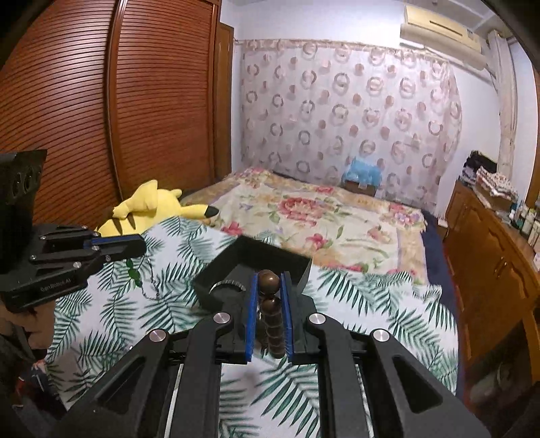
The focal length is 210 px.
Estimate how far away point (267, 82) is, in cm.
179.9
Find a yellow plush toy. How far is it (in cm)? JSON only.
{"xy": [151, 204], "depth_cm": 68.1}
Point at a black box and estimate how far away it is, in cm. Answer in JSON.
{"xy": [248, 256], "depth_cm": 35.7}
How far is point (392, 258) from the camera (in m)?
0.804
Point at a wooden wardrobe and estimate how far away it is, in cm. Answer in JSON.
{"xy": [134, 105], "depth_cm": 71.0}
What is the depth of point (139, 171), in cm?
89.1
